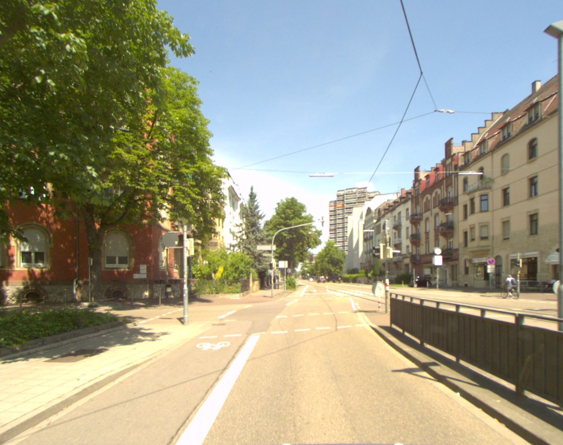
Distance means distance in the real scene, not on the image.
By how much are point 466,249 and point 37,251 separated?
43.6 metres

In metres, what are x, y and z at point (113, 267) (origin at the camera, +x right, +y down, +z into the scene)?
(-11.00, 3.02, 21.80)

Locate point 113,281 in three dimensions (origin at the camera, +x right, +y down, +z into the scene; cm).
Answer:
(-1085, 388, 2138)

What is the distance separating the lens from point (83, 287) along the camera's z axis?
20.5m

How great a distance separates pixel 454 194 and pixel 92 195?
48.3 metres

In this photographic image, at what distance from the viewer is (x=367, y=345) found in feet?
27.7

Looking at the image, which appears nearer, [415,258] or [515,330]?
[515,330]

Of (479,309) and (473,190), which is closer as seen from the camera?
(479,309)

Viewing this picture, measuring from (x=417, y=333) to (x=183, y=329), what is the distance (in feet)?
26.2

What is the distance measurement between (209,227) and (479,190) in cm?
3202

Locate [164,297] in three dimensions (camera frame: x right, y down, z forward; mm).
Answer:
(-8093, 5238, 22625)

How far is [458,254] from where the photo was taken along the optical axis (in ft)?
143

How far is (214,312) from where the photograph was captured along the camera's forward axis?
15.8m

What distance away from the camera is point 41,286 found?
19.5 meters

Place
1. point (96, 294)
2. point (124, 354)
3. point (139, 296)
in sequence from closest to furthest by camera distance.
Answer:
point (124, 354) < point (96, 294) < point (139, 296)

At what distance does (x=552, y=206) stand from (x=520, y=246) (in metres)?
4.88

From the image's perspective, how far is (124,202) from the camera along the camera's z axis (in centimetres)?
1830

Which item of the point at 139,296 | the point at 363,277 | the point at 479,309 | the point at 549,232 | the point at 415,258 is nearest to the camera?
the point at 479,309

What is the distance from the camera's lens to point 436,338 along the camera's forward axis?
5621 millimetres

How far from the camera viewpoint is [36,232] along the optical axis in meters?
20.2

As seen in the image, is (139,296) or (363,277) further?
(363,277)

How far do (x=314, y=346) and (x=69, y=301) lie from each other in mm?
18103

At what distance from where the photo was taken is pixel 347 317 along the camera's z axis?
1461 centimetres
